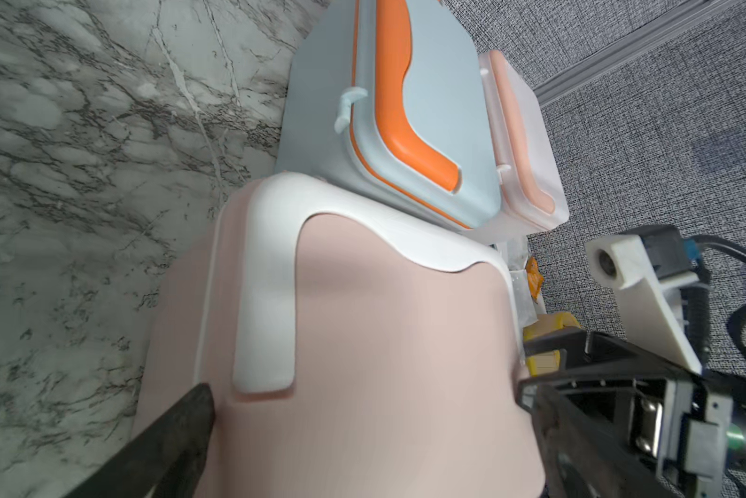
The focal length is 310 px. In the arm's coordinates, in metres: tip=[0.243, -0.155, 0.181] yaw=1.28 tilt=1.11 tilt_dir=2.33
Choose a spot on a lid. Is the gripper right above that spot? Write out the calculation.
Lid: at (524, 158)
Going straight down, the gripper lands at: (333, 396)
Offset right in the image ≈ 0.258 m
Offset up in the image ≈ 0.212 m
Image right, in the arm's axes = (cos(yaw), sin(yaw)) = (cos(1.28), sin(1.28)) = (0.287, 0.958)
Image up, in the arm's axes = (-sin(yaw), cos(yaw)) = (-0.958, 0.287)
Move = offset right * image right + offset up * image up = 0.258 * (0.287, 0.958) + 0.212 * (-0.958, 0.287) = (-0.129, 0.308) m
New position = tip + move = (0.243, -0.155) + (-0.129, 0.308) = (0.114, 0.153) m
Distance to move = sqrt((-0.129)^2 + 0.308^2) = 0.334 m
Lined up (within 0.02 m)? 0.334 >= 0.02, so no
